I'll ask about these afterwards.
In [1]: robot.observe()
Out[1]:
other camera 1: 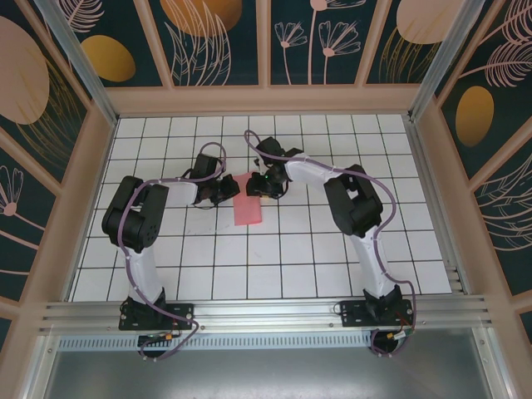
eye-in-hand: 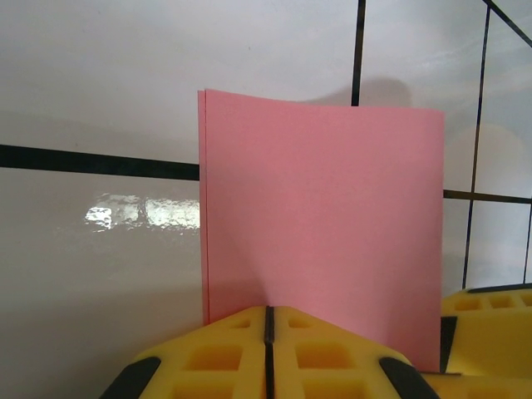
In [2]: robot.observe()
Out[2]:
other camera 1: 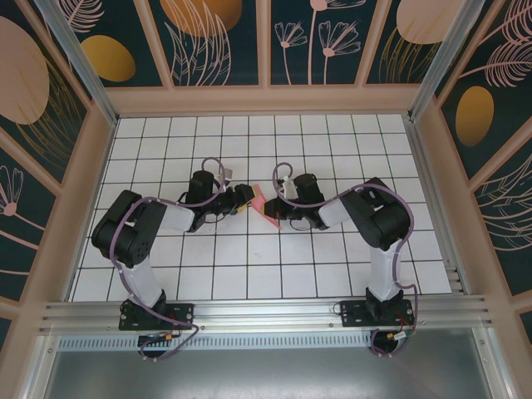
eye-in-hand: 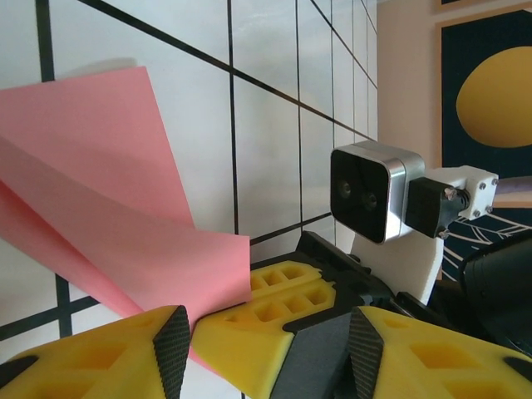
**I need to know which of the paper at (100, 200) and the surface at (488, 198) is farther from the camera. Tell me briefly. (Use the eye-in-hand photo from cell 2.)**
That would be the surface at (488, 198).

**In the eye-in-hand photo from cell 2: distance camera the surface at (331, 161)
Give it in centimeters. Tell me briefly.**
17.1cm.

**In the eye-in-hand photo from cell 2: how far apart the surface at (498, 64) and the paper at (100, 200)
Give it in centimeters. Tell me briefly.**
roughly 73.0cm

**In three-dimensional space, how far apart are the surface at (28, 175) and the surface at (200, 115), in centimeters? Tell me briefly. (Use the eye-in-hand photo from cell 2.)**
Close to 8.3cm.

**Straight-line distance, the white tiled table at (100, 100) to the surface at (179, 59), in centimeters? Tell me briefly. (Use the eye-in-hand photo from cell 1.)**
Close to 2.1cm.

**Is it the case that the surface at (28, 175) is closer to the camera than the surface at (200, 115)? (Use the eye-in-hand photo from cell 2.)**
yes

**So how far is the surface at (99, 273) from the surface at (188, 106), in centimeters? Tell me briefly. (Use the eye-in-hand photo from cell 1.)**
Best guess: 4.2cm.

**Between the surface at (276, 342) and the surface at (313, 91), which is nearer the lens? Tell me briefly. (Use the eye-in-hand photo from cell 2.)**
the surface at (276, 342)

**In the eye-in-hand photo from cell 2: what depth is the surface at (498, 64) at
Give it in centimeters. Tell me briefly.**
Estimated at 59.6cm.

